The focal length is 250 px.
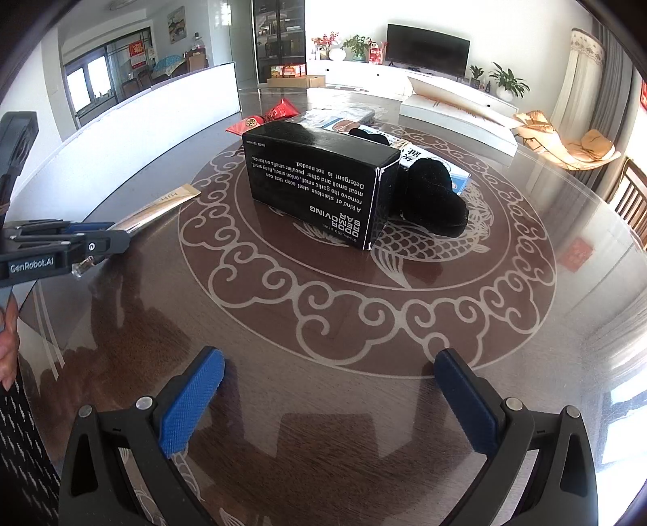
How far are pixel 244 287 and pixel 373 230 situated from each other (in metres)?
0.08

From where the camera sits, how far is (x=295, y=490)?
78 millimetres

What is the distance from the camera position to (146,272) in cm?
14.7

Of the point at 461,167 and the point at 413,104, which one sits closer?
the point at 461,167

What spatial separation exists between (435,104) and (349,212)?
382mm

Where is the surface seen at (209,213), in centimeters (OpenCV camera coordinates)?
(-9.6, -5.2, 18.1)

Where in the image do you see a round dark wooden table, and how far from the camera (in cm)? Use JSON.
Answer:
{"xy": [323, 404], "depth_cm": 10.3}

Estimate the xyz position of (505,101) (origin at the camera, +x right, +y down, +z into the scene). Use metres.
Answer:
(1.773, -1.753, 1.514)

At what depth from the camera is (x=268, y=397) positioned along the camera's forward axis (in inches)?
4.11

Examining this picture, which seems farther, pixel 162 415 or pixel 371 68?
pixel 371 68

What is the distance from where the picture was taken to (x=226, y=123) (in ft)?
1.05

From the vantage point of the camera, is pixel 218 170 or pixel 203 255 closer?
pixel 203 255

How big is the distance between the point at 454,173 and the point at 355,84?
114.14 inches

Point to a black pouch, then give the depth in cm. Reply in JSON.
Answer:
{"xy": [432, 202], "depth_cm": 13.3}

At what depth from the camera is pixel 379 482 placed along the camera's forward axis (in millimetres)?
80

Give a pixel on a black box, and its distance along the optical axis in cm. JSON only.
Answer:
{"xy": [319, 182], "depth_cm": 13.8}

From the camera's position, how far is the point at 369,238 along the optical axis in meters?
0.15

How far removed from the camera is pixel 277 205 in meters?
0.18

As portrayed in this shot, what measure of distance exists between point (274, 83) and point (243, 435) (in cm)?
326.8

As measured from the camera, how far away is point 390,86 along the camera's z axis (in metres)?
2.01
